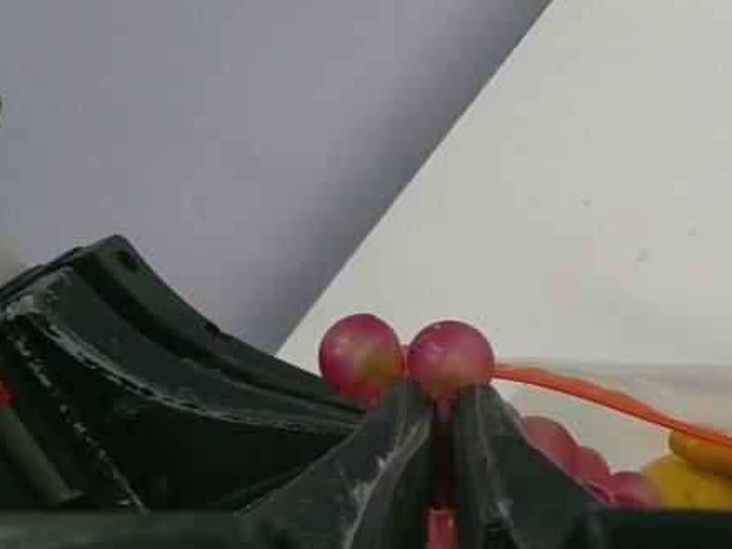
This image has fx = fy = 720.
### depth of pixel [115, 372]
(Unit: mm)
Approx. 182 mm

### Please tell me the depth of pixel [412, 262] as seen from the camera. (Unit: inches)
Approx. 24.8 in

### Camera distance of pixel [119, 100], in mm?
Approx. 581 mm

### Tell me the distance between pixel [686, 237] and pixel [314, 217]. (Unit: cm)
Approx. 35.3 cm

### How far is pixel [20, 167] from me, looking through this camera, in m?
Approx. 0.561 m

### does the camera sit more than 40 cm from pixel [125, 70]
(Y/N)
Y

